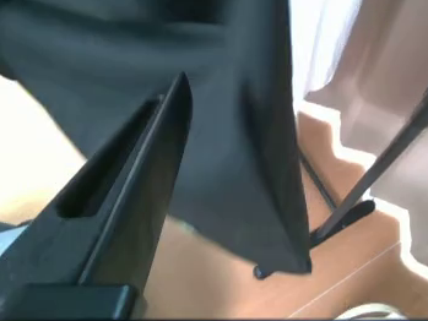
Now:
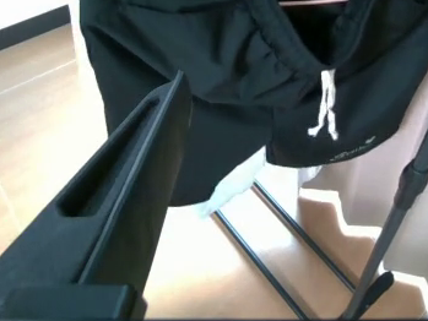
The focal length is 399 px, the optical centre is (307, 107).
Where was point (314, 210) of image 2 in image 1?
[310, 126]
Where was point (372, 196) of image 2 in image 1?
[373, 122]
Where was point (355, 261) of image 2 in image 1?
[341, 183]
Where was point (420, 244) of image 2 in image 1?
[411, 180]
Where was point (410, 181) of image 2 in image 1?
out of view
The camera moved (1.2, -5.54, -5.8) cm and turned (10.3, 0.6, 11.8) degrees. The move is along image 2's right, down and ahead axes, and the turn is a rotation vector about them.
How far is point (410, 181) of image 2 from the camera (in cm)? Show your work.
In image 1: out of view, so can't triangulate
Estimated depth ≈ 47.5 cm
